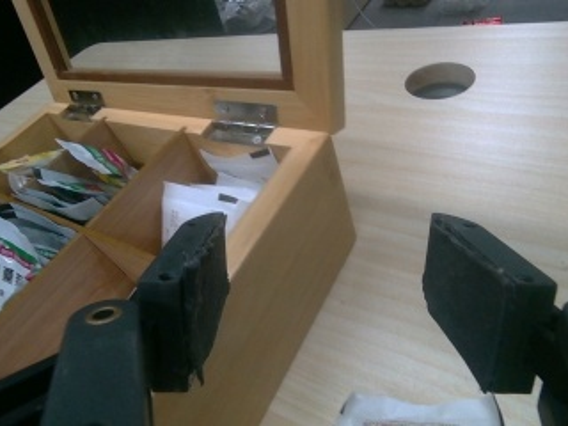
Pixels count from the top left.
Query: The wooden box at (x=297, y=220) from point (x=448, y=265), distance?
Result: It comes to 7.6 centimetres.
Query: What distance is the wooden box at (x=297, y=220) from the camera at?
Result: It's about 15.5 centimetres away.
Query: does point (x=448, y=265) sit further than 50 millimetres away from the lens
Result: yes
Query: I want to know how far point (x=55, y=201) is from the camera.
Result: Somewhere near 18.2 centimetres.
